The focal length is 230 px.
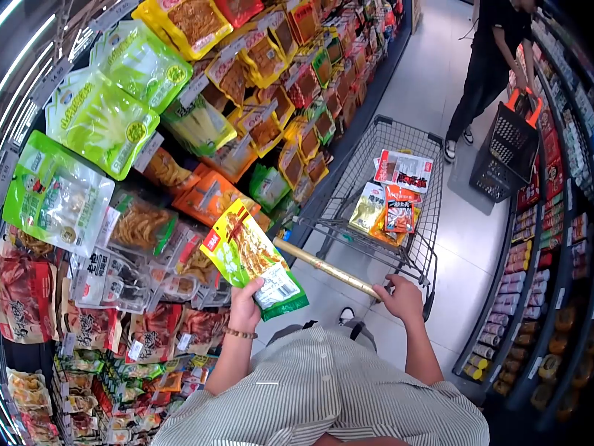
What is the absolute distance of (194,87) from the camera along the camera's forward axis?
46.0cm

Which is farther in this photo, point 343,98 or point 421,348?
point 343,98

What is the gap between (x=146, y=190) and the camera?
68.7 cm

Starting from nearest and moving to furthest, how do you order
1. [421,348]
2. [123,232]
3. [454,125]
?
[421,348] → [123,232] → [454,125]

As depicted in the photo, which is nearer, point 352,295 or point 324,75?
point 324,75

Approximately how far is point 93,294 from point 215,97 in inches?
31.90

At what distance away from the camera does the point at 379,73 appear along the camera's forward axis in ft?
5.990

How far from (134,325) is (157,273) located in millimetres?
262

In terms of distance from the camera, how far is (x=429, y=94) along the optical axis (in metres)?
1.778

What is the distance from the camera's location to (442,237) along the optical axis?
1393 mm

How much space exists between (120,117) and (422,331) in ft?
2.806

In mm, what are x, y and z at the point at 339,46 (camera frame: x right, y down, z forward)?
(296, -1108, 1110)

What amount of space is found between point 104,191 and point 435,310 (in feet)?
6.242

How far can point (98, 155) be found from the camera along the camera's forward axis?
1.149 ft

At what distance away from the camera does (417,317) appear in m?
0.454

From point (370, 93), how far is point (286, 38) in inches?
53.13

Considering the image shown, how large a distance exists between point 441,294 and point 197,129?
5.693 feet

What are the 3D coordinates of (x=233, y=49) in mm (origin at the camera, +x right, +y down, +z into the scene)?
(-169, -496, 493)

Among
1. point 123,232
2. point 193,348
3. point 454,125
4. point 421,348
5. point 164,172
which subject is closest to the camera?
point 421,348

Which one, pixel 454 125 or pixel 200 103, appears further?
pixel 454 125

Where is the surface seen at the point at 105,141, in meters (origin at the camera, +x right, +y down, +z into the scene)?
(-0.423, -0.187, 0.353)

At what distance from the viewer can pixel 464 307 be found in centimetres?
122.2

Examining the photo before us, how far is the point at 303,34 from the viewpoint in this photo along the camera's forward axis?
2.630 feet
